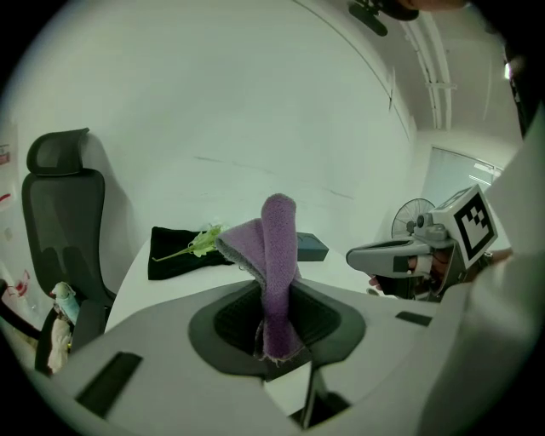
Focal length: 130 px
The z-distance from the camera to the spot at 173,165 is 14.5 in.
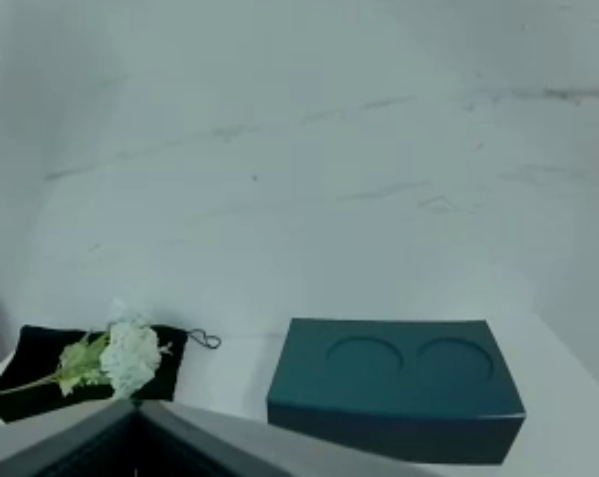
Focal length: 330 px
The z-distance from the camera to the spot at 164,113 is 15.7 in.
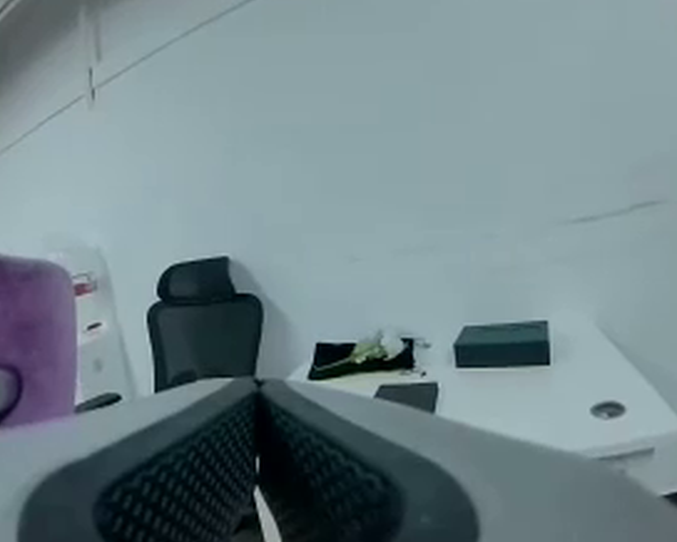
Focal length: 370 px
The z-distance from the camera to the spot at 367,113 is 45.8 in.
